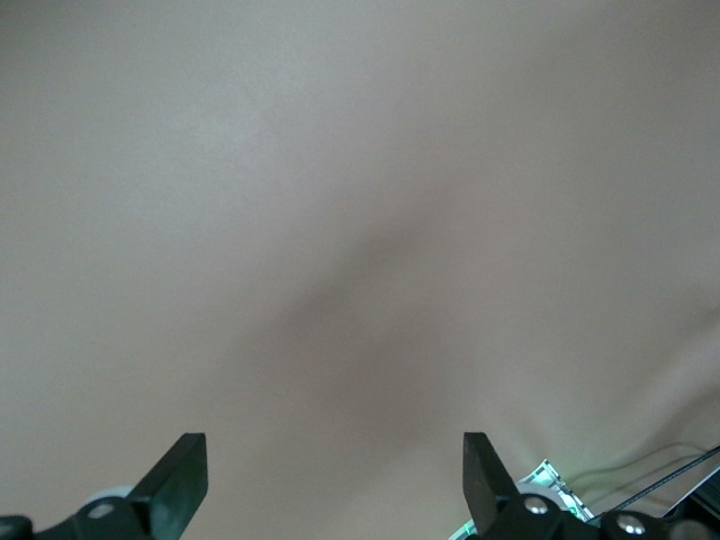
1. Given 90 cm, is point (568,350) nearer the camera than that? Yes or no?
yes
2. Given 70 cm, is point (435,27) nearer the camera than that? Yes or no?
yes
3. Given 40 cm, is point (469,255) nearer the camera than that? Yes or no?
no
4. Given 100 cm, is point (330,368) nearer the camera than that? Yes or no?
yes
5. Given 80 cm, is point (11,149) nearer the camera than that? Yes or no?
yes
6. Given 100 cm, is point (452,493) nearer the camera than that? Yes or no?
yes
